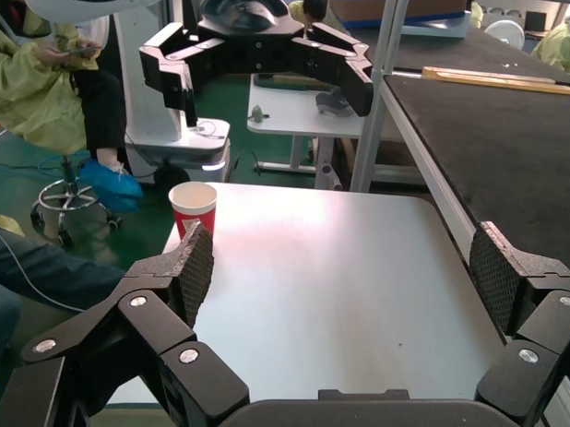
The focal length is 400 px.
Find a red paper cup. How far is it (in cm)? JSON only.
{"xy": [192, 207], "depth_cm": 73.3}
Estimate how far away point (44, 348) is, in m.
0.087
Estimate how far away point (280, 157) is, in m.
2.918
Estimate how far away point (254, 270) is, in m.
0.708
